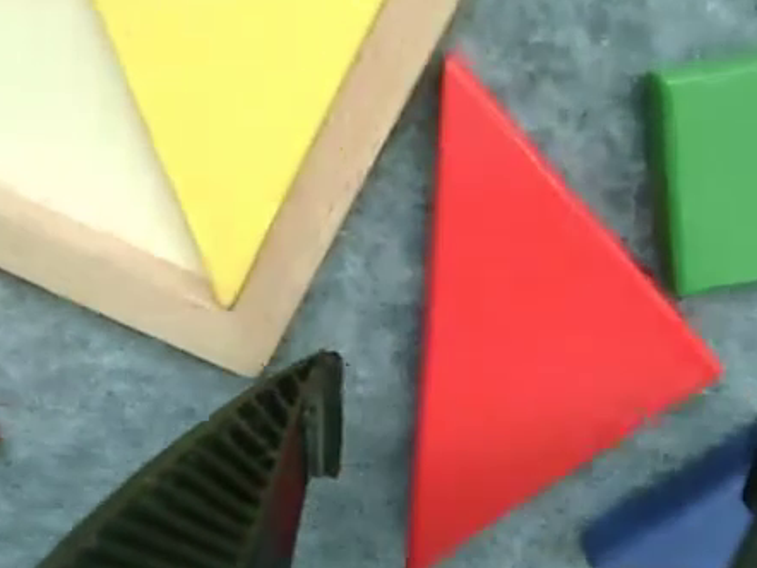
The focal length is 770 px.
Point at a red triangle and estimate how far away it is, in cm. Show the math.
Pixel: (526, 317)
Edge pixels: (424, 315), (695, 334)
Apparent size = sqrt((695 - 424)^2 + (334 - 315)^2) = 272 px
True size: about 4.1 cm
Distance from the camera = focal length * true size / apparent size = 770 * 4.1 / 272 = 11.6 cm
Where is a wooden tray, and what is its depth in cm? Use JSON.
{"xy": [355, 163], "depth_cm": 11.5}
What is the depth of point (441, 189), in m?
0.114
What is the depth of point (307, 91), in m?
0.111
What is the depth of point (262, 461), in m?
0.097
